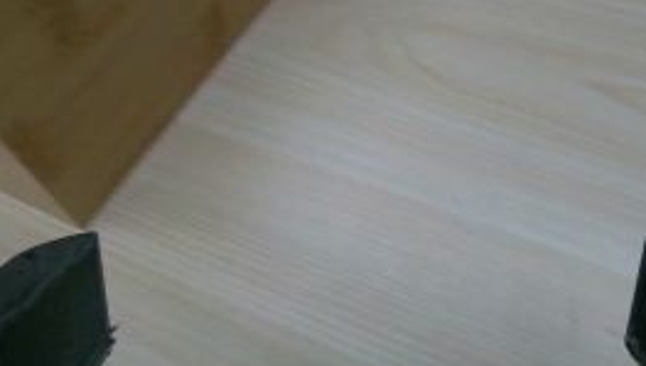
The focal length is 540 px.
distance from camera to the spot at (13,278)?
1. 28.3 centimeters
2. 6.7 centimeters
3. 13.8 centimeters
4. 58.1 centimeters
2
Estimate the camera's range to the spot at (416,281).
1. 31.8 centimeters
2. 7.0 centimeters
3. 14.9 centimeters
3
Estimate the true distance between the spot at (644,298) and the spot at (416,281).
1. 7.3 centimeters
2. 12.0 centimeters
1
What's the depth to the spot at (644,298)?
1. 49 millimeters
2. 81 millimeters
2
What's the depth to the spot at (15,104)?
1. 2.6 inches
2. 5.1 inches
2
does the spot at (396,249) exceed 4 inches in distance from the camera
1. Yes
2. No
1
